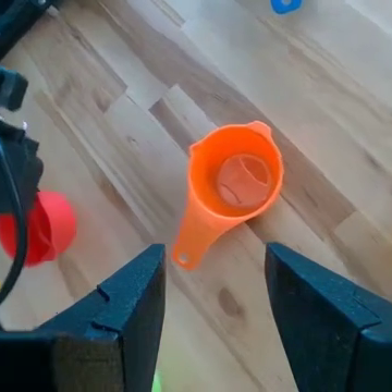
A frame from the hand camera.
| viewer distance to the orange cup at (234,185) | 36.5 cm |
| the orange cup at (234,185) side relative to gripper (left/right) | Right |
